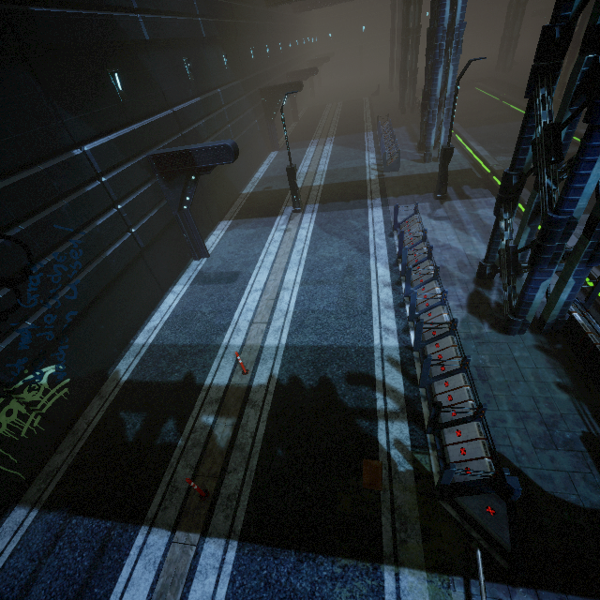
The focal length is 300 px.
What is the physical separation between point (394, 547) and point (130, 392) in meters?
8.11

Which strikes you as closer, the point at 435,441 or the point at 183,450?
the point at 435,441

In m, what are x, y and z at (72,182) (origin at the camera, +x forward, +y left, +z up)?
(8.79, 6.66, 3.45)

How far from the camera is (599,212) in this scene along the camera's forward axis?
242 inches

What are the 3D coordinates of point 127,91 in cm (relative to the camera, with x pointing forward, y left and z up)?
(1123, 644, 781)

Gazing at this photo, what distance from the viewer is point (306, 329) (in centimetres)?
1010

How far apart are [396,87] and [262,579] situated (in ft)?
177

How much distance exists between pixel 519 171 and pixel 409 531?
9.07 metres

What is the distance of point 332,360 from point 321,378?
0.69m

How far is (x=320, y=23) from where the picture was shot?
59.4 m

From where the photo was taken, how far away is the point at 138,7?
11562 mm

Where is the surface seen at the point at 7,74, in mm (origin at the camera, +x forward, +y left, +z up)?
(7410, 7236, 5569)

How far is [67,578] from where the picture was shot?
599cm

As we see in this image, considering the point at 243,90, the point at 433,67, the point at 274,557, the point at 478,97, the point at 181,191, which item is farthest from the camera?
the point at 478,97

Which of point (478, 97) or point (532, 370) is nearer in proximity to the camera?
point (532, 370)

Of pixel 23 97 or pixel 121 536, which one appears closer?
pixel 121 536

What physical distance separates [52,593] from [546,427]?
10.7m

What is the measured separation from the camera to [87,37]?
30.8ft

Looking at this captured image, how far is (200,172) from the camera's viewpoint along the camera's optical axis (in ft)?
39.7

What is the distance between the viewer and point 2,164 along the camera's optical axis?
727cm

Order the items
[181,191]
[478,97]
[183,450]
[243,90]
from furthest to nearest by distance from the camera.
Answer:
[478,97]
[243,90]
[181,191]
[183,450]

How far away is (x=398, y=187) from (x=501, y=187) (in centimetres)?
963

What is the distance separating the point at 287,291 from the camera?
1184cm
